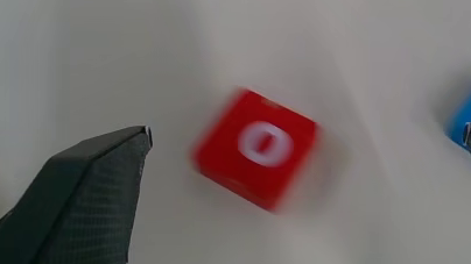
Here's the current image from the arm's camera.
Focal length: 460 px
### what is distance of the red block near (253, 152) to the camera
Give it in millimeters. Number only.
143

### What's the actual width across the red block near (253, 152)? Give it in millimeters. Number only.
30

